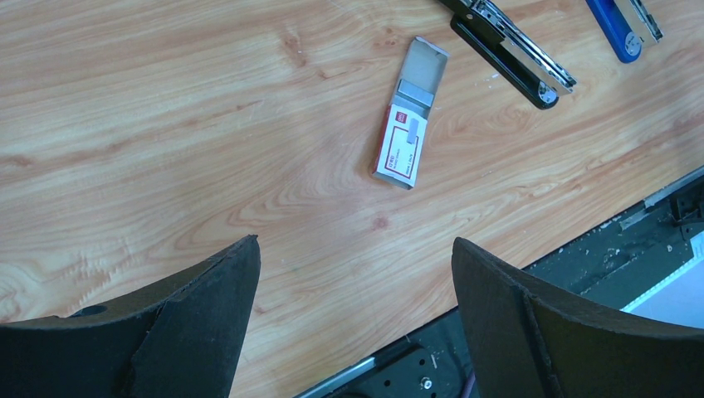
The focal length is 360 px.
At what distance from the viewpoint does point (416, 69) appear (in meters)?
0.336

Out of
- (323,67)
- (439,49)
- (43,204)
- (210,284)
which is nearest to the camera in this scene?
(210,284)

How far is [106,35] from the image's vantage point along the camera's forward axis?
25.3 centimetres

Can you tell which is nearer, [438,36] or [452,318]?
[438,36]

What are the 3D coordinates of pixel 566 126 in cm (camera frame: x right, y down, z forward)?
(24.2, -8.9, 41.4)

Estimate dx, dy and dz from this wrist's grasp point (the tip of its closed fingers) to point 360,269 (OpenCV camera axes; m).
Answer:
(0.004, 0.044, 0.184)

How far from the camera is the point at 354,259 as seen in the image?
331 mm

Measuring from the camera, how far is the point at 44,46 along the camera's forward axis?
0.241 metres

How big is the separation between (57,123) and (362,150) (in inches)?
8.95

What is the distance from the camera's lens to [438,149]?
35.5 cm

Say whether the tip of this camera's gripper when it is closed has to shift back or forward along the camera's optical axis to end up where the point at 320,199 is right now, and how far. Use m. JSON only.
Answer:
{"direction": "forward", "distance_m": 0.167}

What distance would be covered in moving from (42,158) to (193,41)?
0.437 feet

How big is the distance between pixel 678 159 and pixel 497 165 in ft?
1.035

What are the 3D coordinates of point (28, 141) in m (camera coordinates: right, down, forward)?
(-0.224, -0.042, 0.241)

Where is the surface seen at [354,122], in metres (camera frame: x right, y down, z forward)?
(-0.004, -0.072, 0.322)

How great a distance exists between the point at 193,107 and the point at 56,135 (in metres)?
0.091

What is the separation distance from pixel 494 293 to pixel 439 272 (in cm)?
26.7

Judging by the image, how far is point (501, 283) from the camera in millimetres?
99

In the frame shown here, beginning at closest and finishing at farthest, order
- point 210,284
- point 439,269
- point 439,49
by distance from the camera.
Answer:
point 210,284 → point 439,49 → point 439,269

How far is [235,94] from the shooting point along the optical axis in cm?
28.6

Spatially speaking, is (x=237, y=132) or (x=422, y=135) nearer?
(x=237, y=132)

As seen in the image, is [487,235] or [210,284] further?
[487,235]

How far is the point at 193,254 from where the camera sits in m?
0.282

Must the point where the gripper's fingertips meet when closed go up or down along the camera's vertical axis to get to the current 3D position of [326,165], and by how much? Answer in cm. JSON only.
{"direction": "up", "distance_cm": 5.0}

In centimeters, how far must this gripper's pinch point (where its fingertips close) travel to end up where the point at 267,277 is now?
17.7

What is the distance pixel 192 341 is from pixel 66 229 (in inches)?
9.24

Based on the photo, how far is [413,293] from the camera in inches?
13.96
